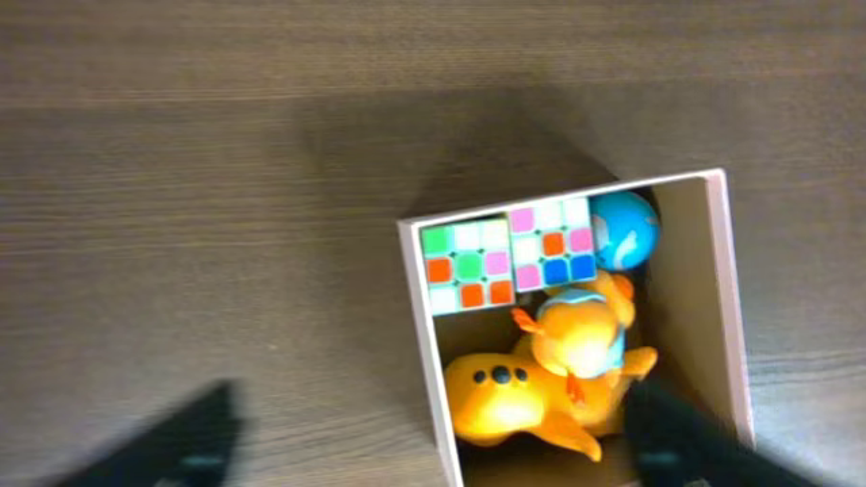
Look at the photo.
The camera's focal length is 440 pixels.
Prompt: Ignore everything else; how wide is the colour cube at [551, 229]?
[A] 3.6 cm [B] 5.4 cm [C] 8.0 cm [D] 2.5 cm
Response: [B]

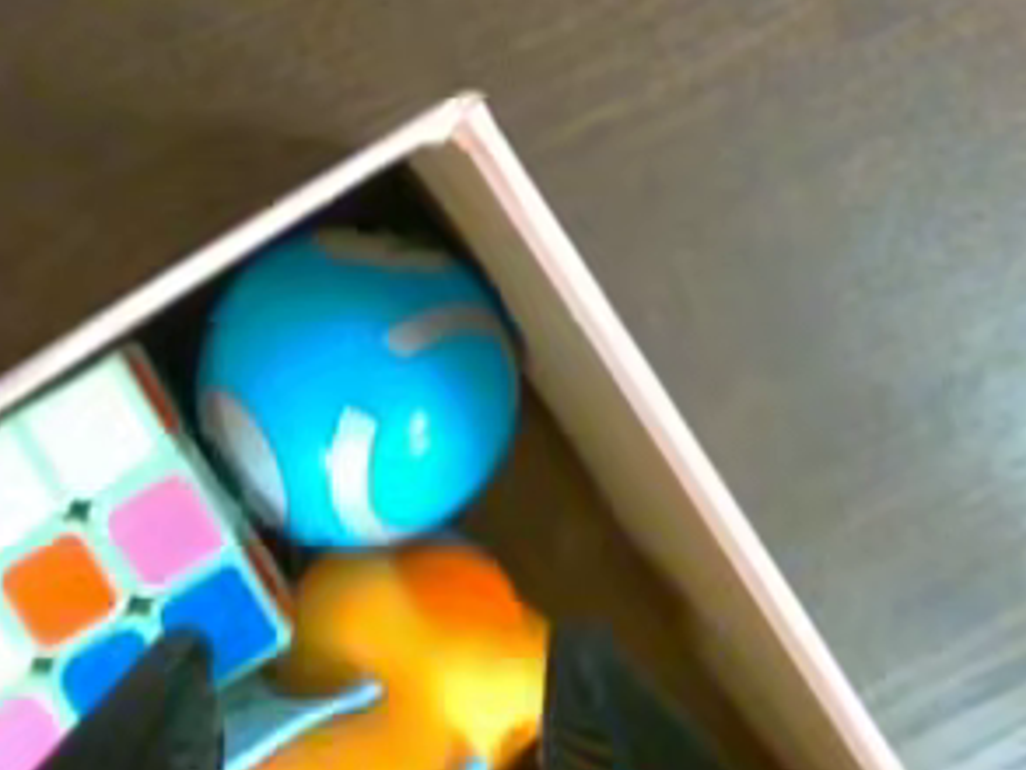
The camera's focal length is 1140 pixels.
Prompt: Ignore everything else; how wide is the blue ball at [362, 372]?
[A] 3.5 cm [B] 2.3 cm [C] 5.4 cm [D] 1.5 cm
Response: [C]

